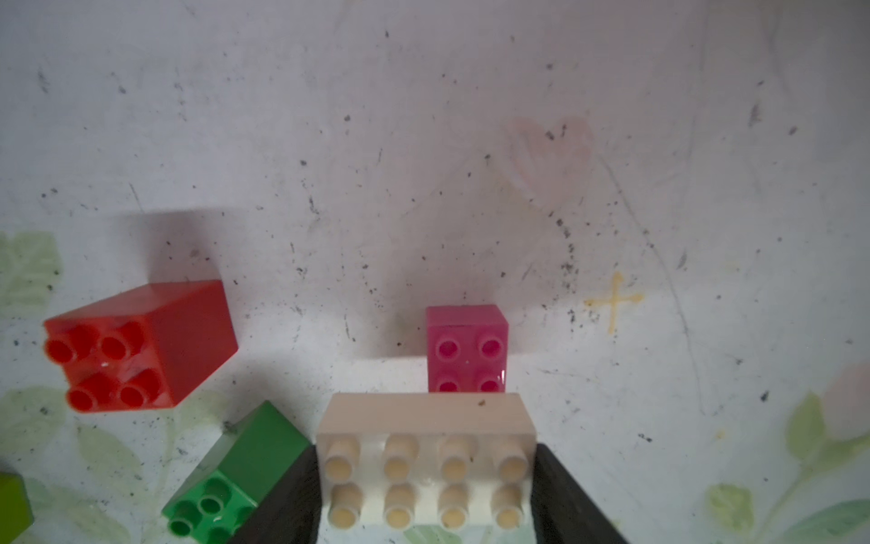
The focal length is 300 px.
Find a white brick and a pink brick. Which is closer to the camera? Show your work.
White brick: at (426, 463), depth ~ 8.7 cm
Pink brick: at (466, 345), depth ~ 11.6 cm
Comparison: 8.7 < 11.6
Answer: white brick
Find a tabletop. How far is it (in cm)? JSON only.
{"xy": [424, 141], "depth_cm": 11.6}
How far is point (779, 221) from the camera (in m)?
0.13
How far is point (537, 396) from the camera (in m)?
0.15
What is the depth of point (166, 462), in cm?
15.7
